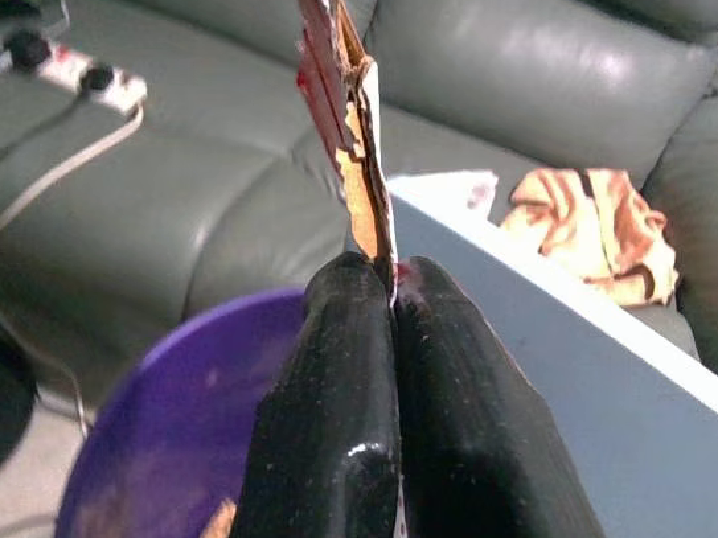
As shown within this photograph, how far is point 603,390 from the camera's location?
35.7cm

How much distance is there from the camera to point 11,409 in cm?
79.7

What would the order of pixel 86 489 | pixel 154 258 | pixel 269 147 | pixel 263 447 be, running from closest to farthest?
pixel 263 447, pixel 86 489, pixel 154 258, pixel 269 147

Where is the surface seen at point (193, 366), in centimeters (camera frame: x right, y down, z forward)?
(-10.7, 6.3, 34.6)

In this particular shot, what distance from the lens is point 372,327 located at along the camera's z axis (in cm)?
7.1

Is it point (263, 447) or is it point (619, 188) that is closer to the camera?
point (263, 447)

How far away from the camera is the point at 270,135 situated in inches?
29.60

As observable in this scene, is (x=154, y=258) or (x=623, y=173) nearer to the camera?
(x=154, y=258)

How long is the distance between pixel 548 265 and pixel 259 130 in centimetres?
51.3

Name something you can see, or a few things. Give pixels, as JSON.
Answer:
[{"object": "cardboard", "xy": [336, 94]}]

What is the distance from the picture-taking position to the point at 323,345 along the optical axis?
0.07 metres

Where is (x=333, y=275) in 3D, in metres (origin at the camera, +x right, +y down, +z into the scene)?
(-0.004, 0.001, 0.082)

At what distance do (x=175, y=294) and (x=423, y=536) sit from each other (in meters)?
0.58

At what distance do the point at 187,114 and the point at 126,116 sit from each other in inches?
3.23

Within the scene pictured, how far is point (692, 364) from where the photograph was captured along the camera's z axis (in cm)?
33.6

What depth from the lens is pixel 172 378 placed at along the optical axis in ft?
1.09

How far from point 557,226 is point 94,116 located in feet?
2.05

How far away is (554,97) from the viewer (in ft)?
2.76
